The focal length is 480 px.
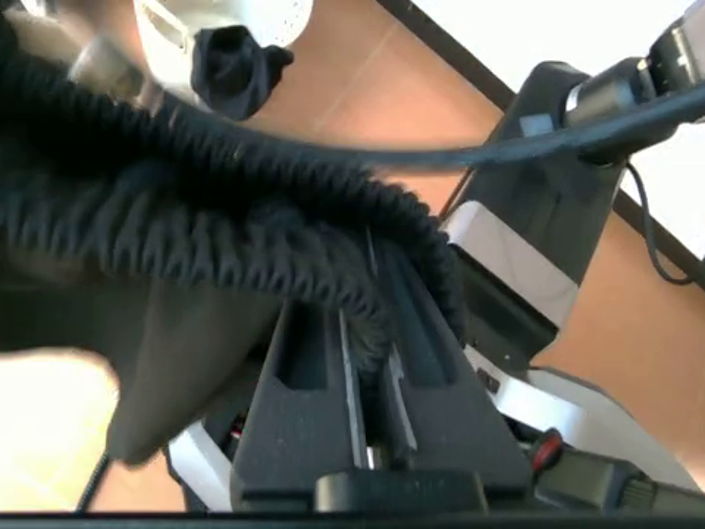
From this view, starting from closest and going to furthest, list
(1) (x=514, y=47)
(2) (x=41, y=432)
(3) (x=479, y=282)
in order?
(3) (x=479, y=282)
(2) (x=41, y=432)
(1) (x=514, y=47)

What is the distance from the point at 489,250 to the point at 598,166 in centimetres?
16.6

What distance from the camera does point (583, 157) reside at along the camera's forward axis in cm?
49.3

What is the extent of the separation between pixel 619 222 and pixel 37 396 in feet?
6.703

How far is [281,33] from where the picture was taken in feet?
3.746

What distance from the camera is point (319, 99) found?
142.6cm

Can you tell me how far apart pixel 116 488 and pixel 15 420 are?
0.849 ft

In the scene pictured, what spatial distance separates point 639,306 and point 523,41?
115.1cm

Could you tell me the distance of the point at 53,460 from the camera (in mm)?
968

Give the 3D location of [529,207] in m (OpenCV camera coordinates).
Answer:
(0.165, -0.053, 0.465)

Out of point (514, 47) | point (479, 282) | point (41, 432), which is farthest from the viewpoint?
point (514, 47)

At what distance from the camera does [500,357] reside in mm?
449

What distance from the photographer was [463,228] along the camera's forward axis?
0.435 metres

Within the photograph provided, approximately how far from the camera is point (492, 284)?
1.439 ft

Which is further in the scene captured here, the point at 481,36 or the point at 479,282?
the point at 481,36

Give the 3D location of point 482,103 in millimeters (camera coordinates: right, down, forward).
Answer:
(442, -553, 1683)

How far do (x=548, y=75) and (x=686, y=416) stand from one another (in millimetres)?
1986

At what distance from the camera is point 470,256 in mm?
430

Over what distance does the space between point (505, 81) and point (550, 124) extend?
123.4 centimetres

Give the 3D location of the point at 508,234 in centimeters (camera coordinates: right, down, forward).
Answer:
(14.1, -2.8, 45.0)

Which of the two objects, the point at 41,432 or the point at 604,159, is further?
the point at 41,432

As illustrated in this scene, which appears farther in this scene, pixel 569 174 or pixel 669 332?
pixel 669 332

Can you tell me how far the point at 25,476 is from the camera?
94.2 centimetres
